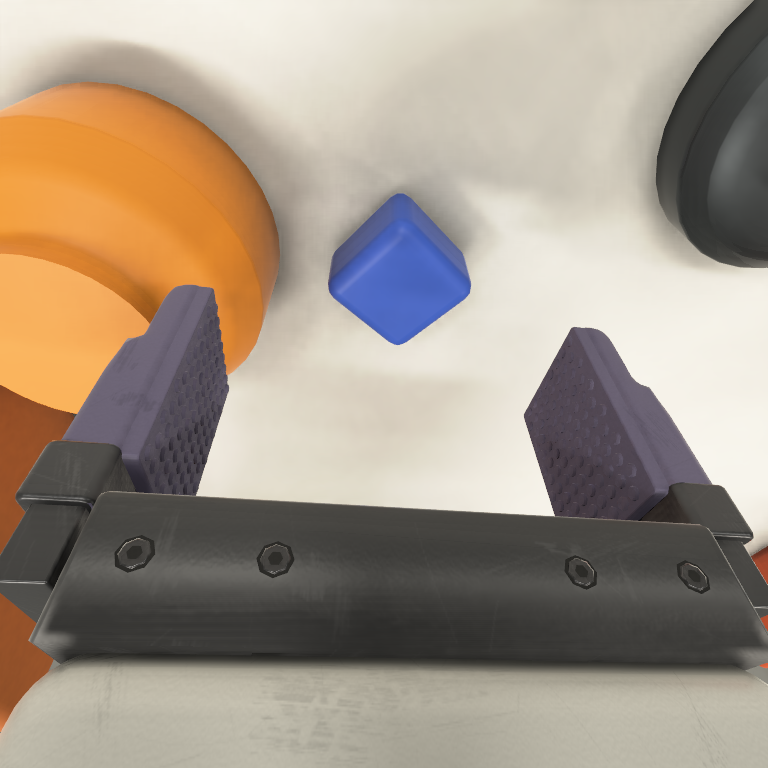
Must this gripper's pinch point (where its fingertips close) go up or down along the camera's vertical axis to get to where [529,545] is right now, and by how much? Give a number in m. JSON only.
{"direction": "down", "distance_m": 0.031}

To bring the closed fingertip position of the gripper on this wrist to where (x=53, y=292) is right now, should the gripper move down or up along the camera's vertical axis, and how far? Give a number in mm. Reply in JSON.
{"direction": "up", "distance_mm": 18}

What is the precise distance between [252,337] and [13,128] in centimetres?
8.9

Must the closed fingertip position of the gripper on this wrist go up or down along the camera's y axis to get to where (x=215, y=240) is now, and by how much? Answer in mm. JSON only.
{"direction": "up", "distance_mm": 38}

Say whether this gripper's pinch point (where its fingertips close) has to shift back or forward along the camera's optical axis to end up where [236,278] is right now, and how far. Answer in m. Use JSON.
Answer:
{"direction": "forward", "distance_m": 0.020}

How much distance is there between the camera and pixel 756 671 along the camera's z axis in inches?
128.54

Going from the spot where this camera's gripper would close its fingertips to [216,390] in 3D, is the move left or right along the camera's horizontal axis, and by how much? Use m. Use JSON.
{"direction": "left", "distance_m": 0.047}

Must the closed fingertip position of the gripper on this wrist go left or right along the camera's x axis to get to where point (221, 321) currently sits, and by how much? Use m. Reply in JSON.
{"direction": "left", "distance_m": 0.057}

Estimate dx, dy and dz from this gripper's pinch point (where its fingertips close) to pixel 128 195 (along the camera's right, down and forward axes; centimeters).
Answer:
(-7.3, -4.6, -0.5)

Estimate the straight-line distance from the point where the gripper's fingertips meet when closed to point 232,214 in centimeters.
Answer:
7.4

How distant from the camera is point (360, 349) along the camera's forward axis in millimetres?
237

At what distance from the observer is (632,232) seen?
0.629 ft

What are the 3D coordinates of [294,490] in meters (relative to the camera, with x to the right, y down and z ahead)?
(-0.066, 0.079, 0.333)

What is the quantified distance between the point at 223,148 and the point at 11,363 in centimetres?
10.1

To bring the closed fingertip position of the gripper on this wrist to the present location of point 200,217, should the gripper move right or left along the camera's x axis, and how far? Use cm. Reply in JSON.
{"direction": "left", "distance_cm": 5.8}

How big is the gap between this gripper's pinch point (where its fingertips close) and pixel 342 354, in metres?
0.111

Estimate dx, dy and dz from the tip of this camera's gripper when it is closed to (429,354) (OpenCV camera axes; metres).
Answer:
(0.022, -0.009, 0.108)

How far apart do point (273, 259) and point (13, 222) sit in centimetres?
8.4

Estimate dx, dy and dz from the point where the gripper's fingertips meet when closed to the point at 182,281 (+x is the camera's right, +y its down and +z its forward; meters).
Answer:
(-0.064, -0.024, 0.007)

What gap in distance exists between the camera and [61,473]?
7.0cm
